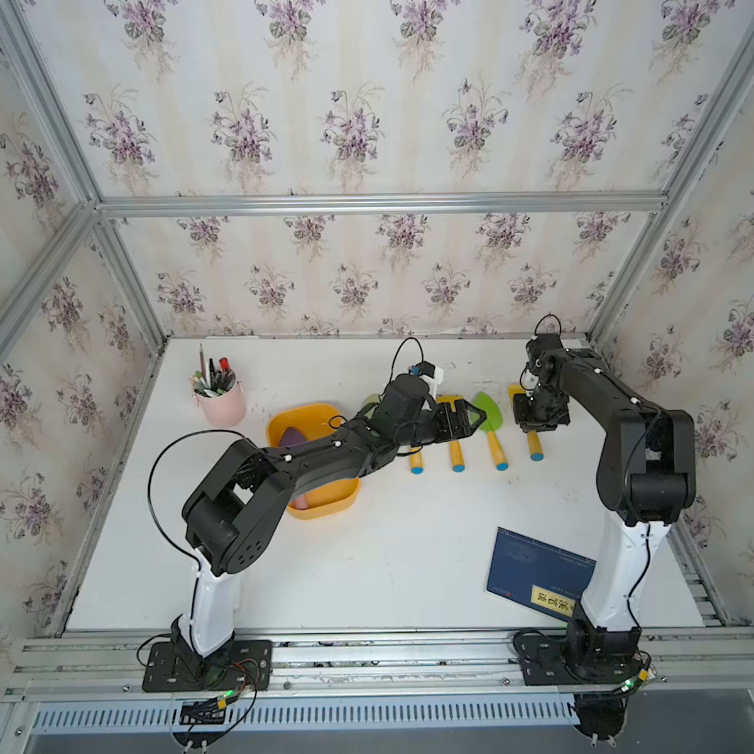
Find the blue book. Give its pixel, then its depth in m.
(550, 579), 0.836 m
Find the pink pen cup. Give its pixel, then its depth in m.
(217, 391), 0.958 m
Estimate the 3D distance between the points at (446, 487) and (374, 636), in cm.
32.1
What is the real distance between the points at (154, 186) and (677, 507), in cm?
105.5
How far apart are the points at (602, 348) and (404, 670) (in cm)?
96.2
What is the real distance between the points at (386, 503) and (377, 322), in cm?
50.9
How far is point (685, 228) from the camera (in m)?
0.957
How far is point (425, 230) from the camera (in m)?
1.055
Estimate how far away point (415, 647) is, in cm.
77.4
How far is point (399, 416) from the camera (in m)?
0.709
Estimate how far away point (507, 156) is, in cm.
92.3
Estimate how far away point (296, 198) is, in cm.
98.3
